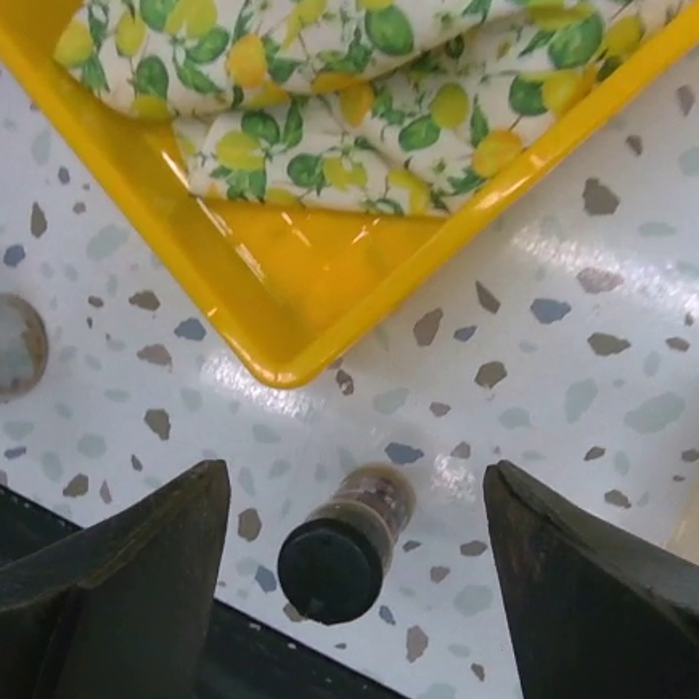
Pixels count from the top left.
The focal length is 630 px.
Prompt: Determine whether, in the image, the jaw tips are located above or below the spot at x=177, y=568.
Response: above

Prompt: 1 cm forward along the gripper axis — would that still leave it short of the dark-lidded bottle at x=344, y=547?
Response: yep

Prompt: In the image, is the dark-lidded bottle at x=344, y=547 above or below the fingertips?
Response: below

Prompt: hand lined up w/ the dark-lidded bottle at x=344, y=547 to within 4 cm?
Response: nope

